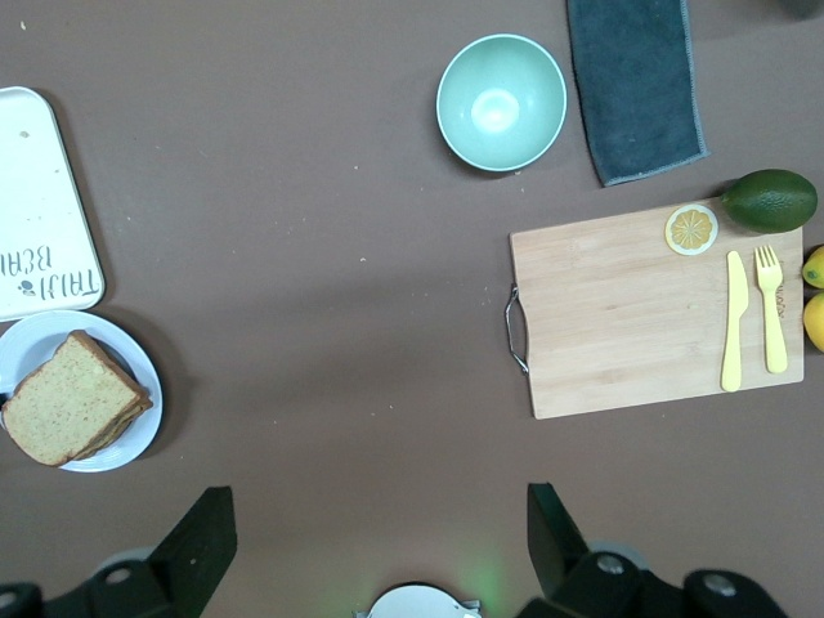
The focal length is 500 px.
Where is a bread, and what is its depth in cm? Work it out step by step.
Location: (72, 406)
Edges: (27, 452), (115, 364)
Size in pixels = √((115 − 27)² + (452 − 364)²) = 124 px
Actual size ≈ 14.7 cm
Distance from the camera = focal length × actual size / size in pixels = 500 × 14.7 / 124 = 59.3 cm
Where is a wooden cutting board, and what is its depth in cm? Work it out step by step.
Location: (625, 314)
Edges: (651, 209), (678, 398)
Size in pixels = √((678 − 651)² + (398 − 209)²) = 191 px
Actual size ≈ 23.6 cm
Distance from the camera = focal length × actual size / size in pixels = 500 × 23.6 / 191 = 61.8 cm
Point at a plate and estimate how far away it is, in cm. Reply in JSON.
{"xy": [32, 340], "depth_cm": 62.5}
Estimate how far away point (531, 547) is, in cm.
14.6
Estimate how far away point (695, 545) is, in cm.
66.9
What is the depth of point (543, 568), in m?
0.13
